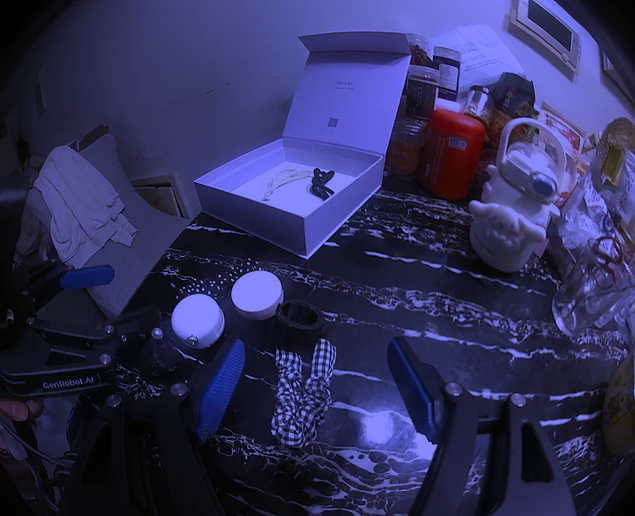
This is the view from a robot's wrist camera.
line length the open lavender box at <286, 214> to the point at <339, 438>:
22.1cm
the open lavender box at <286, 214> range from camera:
25.9cm
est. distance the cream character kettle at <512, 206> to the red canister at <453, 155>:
17.0cm
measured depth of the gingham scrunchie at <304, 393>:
16.6cm
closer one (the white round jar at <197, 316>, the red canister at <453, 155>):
the white round jar
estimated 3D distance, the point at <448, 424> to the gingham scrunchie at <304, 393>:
12.7cm
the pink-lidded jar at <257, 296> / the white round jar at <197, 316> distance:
6.0cm
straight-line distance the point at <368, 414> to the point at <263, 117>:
70.1cm
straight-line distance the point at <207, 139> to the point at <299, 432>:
81.8cm
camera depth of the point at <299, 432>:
13.4cm
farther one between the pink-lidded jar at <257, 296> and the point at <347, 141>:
the point at <347, 141>
